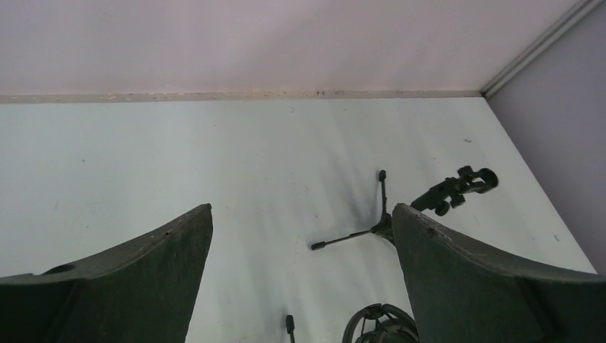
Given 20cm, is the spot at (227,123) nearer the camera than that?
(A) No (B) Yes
(A)
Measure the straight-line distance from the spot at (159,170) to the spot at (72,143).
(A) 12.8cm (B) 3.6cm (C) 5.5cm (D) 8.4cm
(A)
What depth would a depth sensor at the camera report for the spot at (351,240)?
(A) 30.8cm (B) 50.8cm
(B)
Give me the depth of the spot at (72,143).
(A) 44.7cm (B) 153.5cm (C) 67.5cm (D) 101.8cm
(A)
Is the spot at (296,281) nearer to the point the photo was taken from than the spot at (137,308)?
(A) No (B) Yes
(A)
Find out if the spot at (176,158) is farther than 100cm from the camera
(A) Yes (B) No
(B)
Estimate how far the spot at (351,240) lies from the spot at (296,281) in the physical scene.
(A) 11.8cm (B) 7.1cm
(A)
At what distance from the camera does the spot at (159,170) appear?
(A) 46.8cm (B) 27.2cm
(A)
